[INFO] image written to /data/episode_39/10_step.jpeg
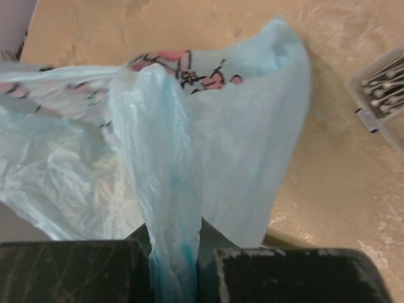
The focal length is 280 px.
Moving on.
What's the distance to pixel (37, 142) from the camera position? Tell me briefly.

The distance between the lens and pixel (37, 142) is 245 mm.

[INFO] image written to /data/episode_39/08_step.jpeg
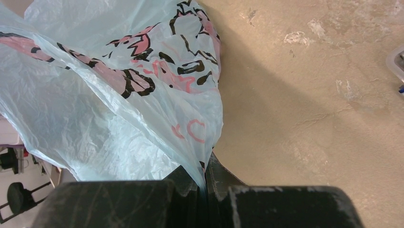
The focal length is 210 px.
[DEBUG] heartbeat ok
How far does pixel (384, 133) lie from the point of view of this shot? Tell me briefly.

The depth of pixel (384, 133) is 197 mm.

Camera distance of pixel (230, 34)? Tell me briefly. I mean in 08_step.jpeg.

In camera coordinates, pixel (230, 34) has a depth of 277 mm.

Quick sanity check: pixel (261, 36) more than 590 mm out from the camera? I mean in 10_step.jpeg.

No

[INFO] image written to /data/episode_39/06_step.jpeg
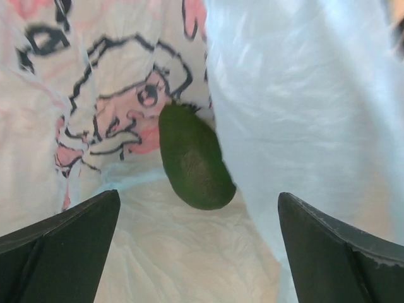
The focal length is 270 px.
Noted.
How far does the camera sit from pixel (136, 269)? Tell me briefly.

In camera coordinates, pixel (136, 269) has a depth of 309 mm.

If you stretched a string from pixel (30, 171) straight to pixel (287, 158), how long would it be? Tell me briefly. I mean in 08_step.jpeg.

Pixel (30, 171) and pixel (287, 158) are 2629 mm apart.

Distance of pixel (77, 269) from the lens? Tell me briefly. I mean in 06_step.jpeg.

The scene depth at pixel (77, 269) is 103 mm.

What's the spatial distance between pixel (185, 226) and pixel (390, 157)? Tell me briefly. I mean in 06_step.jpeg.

The straight-line distance between pixel (185, 226) and pixel (390, 157) is 216 mm.

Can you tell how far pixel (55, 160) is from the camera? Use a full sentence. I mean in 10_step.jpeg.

The estimated depth of pixel (55, 160) from the camera is 239 mm.

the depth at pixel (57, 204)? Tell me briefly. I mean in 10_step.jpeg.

The camera is separated from pixel (57, 204) by 225 mm.

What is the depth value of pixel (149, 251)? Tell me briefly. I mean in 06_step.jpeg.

The image puts pixel (149, 251) at a depth of 306 mm.

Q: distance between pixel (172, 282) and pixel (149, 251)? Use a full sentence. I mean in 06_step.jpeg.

Measured point to point, pixel (172, 282) and pixel (149, 251) are 43 mm apart.

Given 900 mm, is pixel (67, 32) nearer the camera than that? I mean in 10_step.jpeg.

Yes

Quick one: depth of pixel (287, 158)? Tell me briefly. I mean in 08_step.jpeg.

The camera is separated from pixel (287, 158) by 259 mm.

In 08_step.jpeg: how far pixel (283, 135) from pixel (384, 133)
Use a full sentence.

The direct distance between pixel (283, 135) and pixel (384, 133) works out to 97 mm.

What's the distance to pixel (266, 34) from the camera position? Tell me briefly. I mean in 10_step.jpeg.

The z-distance from the camera to pixel (266, 34) is 313 mm.

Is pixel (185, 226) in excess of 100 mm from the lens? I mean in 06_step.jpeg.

Yes

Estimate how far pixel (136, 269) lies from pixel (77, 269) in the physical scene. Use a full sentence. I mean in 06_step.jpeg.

Pixel (136, 269) lies at a distance from pixel (77, 269) of about 226 mm.

